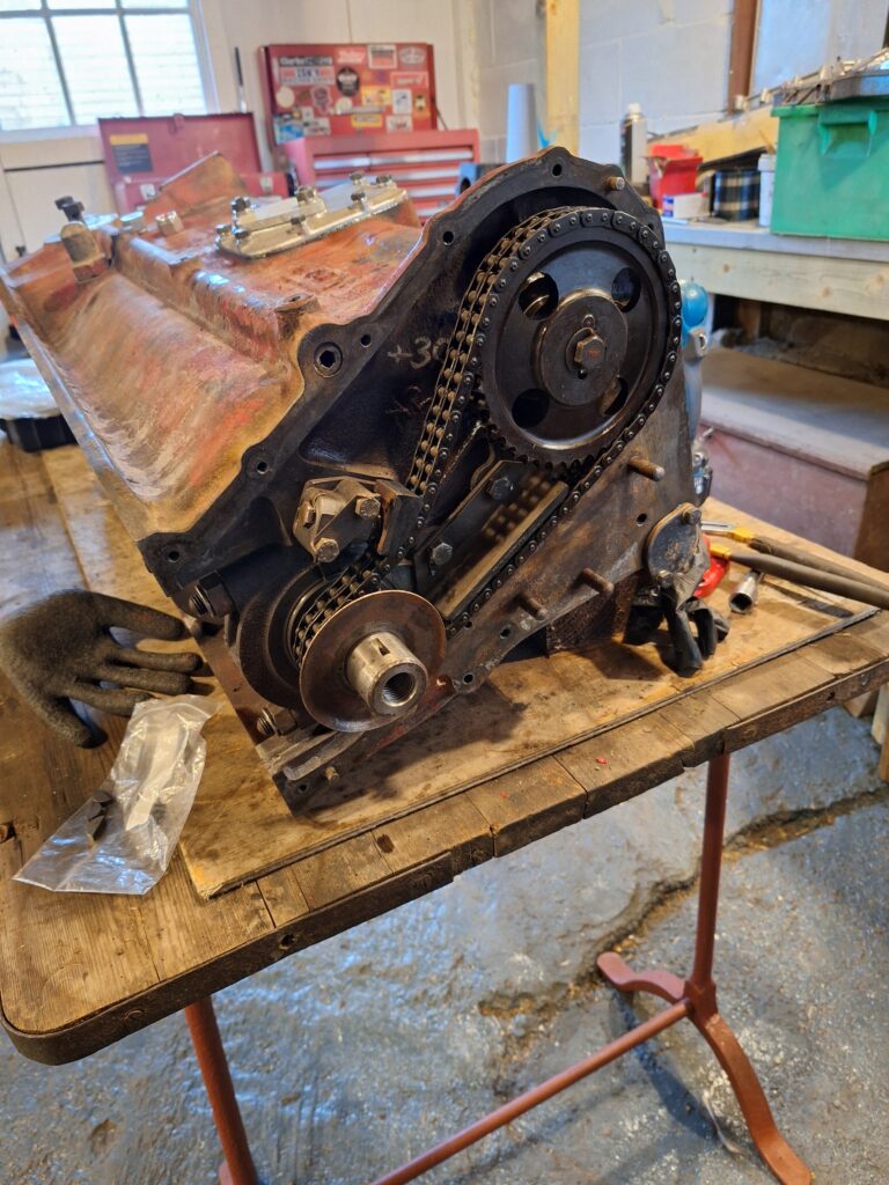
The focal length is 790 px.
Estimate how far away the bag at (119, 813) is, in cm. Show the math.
Endpoints: (213, 703), (76, 893)
Actual size ≈ 16.1 cm
Size in pixels = √((213 − 76)² + (893 − 703)²) = 234 px
Depth = focal length × actual size / size in pixels = 790 × 16.1 / 234 = 54.4 cm
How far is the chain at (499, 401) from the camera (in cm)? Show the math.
Endpoints: (531, 217), (302, 656)
Actual size ≈ 27.0 cm
Size in pixels = √((531 − 302)² + (656 − 217)²) = 495 px
Depth = focal length × actual size / size in pixels = 790 × 27.0 / 495 = 43.1 cm
